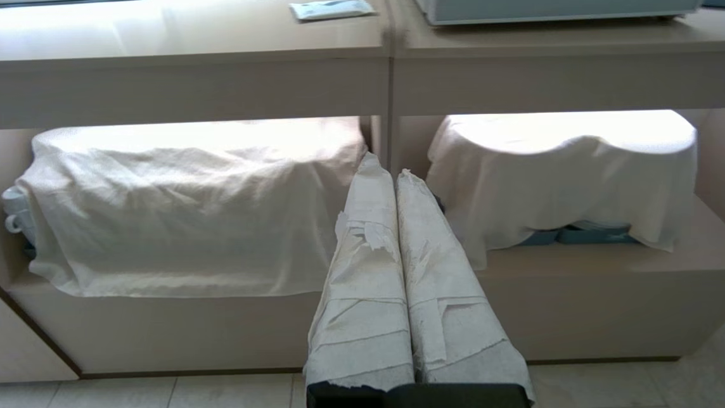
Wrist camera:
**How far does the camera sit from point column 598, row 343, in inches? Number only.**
42.3

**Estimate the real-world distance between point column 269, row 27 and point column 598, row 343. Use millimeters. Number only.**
1092

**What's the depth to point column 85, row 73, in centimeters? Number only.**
56.1

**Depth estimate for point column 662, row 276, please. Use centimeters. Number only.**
90.3

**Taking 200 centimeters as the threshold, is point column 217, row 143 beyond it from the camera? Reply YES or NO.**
NO

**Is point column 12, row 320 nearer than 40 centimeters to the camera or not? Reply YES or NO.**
NO

